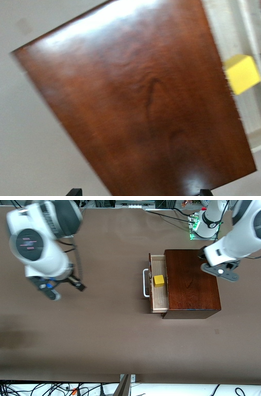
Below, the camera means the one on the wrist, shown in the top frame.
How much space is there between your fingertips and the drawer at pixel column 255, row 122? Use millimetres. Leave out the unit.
337
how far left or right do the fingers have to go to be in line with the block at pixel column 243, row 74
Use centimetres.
16.4 to the right
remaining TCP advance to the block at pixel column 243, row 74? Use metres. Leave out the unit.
0.190
